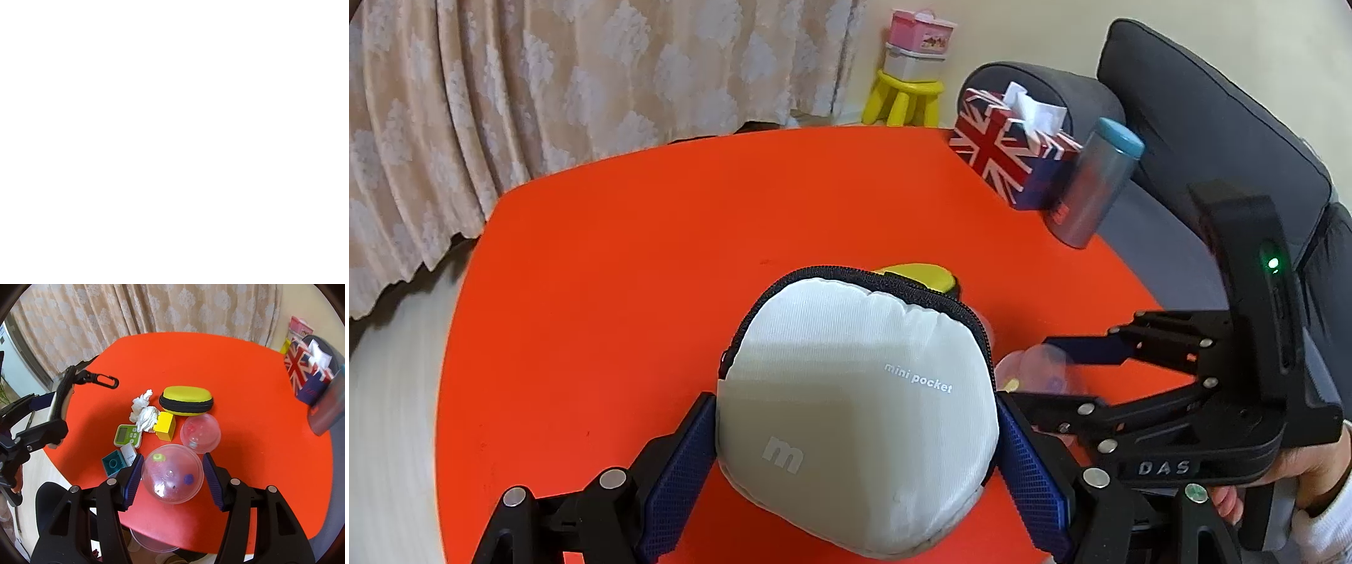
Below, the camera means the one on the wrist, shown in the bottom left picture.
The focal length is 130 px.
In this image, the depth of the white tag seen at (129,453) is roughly 18.2 cm.
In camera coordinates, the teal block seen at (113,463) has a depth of 17.2 cm.
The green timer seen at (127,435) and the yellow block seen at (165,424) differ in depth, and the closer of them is the yellow block.
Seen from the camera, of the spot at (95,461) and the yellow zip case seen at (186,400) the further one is the spot at (95,461).
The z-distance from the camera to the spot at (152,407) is 19.5 cm.
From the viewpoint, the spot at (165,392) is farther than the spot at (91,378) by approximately 8.0 cm.
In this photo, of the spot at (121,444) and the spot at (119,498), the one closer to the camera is the spot at (119,498).
